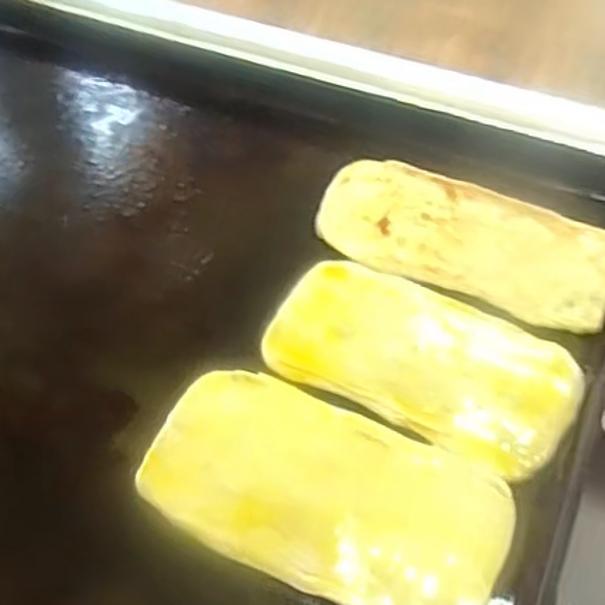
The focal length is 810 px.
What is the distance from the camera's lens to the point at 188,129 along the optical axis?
2.119 ft

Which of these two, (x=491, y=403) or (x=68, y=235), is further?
(x=68, y=235)

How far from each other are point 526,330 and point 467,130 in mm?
172

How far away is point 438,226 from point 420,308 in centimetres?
7.1

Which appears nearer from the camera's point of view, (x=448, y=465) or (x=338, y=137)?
(x=448, y=465)

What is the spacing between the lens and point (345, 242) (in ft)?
1.829

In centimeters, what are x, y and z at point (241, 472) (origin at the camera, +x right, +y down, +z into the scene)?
(-3.5, 9.7, 45.8)

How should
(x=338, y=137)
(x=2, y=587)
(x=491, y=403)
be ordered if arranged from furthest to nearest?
(x=338, y=137), (x=491, y=403), (x=2, y=587)

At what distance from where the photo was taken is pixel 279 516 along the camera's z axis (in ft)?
1.455

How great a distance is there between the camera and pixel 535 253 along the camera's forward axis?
54.1 centimetres

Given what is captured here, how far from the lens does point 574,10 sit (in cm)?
221.3

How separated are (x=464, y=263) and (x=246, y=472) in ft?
0.669

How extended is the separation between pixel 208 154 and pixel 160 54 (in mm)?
117

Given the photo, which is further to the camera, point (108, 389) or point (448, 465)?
point (108, 389)

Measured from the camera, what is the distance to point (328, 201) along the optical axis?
0.578 meters

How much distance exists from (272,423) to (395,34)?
174.9 cm

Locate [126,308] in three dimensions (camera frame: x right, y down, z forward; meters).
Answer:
(-0.119, 0.004, 0.539)

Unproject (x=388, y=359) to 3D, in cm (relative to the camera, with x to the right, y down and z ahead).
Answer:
(5.2, 3.5, 50.1)

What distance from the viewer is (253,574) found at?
42.9cm

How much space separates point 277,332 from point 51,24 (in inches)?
14.25

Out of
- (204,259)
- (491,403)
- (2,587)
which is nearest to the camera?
(2,587)

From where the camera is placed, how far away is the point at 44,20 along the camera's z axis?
67.8cm

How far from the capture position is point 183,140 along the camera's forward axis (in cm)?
63.7
